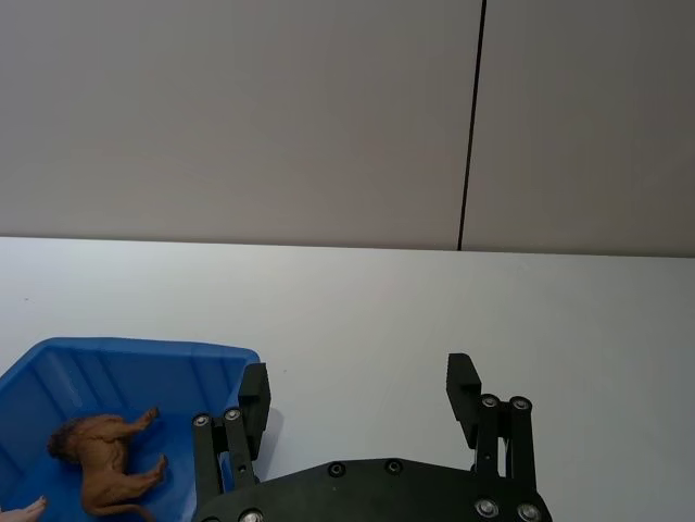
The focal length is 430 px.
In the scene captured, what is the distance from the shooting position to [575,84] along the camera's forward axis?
1.373 feet

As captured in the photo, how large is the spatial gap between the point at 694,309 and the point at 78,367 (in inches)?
22.33

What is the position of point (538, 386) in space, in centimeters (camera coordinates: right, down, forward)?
(16.3, 10.6, 36.1)

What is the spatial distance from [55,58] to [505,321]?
0.566m

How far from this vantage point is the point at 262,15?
0.429m

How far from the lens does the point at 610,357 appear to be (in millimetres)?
383

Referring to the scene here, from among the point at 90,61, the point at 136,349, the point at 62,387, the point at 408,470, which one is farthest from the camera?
the point at 90,61

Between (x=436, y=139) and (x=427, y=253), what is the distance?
0.139 metres

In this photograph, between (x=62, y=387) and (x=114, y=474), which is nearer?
(x=114, y=474)

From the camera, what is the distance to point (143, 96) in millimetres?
486

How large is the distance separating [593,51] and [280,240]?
0.401 m

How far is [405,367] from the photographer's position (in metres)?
0.387

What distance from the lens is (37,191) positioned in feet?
1.886

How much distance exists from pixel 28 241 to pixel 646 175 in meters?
0.782

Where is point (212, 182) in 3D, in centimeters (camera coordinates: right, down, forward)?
(-16.7, -9.9, 53.5)

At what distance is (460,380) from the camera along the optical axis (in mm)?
160

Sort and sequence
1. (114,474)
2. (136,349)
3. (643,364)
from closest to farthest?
(114,474)
(136,349)
(643,364)

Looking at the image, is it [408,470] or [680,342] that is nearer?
[408,470]

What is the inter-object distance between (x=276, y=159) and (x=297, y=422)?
0.303 metres

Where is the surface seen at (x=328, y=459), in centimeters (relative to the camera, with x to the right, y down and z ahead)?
(-1.3, 14.7, 31.6)

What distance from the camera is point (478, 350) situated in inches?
15.69

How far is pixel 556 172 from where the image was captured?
468mm

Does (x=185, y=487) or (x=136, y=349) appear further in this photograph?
(x=136, y=349)
